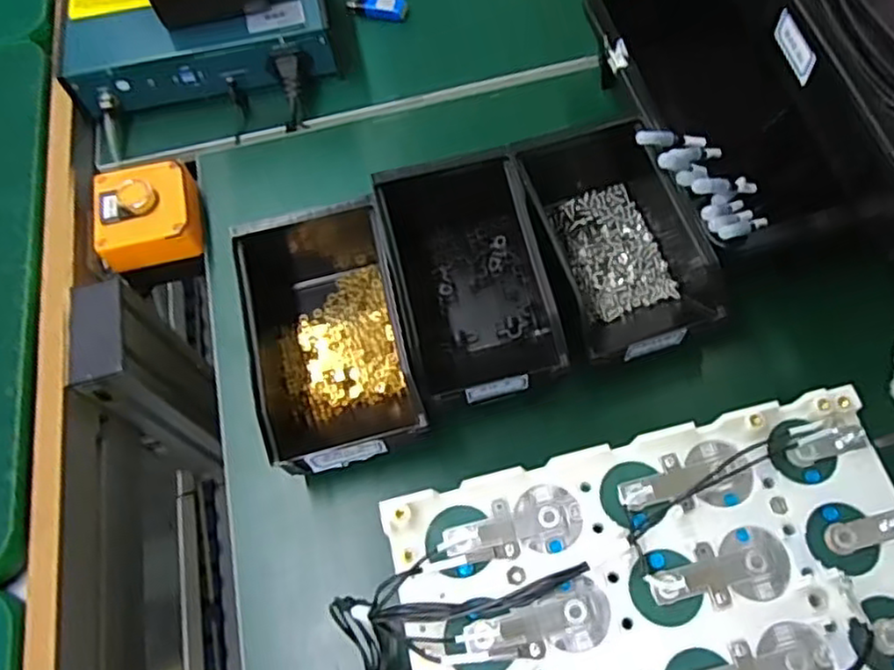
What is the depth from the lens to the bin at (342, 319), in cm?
49.9
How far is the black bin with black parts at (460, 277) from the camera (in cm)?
51.2
